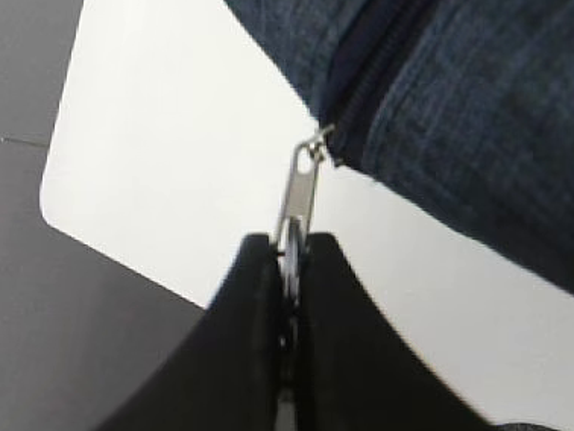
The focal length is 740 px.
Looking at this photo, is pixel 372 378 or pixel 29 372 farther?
pixel 29 372

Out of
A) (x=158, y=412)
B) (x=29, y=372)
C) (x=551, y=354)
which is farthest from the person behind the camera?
(x=29, y=372)

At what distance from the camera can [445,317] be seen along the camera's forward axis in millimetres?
329

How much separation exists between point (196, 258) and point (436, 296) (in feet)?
0.578

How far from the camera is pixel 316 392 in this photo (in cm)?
7.9

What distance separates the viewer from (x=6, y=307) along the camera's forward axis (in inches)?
30.30

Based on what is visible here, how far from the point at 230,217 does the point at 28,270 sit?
41.7cm

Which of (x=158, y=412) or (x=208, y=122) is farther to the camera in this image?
(x=208, y=122)

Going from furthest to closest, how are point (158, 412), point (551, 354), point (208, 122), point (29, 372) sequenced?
point (29, 372)
point (208, 122)
point (551, 354)
point (158, 412)

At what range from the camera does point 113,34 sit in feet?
1.854

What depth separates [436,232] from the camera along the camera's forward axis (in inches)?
13.16

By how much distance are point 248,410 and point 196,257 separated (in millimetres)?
390

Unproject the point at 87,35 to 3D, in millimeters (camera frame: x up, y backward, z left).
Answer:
(146, -597, 163)

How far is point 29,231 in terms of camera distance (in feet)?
2.574

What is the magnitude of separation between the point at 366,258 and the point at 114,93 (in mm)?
279

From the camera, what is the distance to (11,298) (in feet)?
2.536

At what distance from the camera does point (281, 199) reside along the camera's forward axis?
16.05 inches

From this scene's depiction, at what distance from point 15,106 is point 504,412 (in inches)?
23.48

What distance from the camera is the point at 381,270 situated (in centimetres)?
35.5

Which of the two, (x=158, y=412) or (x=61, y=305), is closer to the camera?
(x=158, y=412)

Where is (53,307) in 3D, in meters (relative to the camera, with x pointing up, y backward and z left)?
(-0.094, -0.800, 0.243)

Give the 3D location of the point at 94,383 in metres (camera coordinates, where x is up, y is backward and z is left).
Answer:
(-0.178, -0.834, 0.206)
